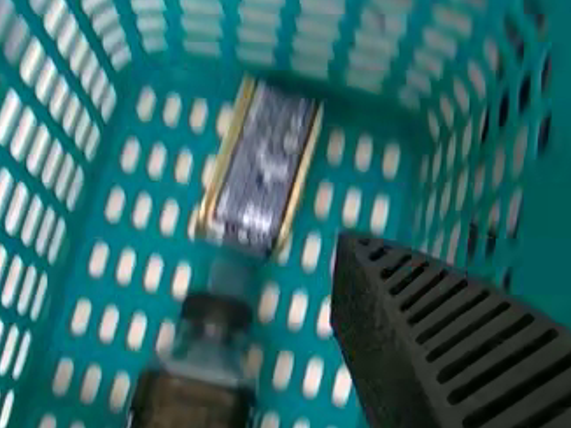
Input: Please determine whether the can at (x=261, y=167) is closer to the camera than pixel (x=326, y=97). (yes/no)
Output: yes
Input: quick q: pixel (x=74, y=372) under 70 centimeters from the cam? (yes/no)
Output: yes
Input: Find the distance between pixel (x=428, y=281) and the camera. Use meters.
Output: 0.115
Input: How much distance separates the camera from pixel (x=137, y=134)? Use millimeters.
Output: 428
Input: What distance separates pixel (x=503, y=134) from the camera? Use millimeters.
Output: 324
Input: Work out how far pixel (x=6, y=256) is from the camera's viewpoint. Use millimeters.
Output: 323
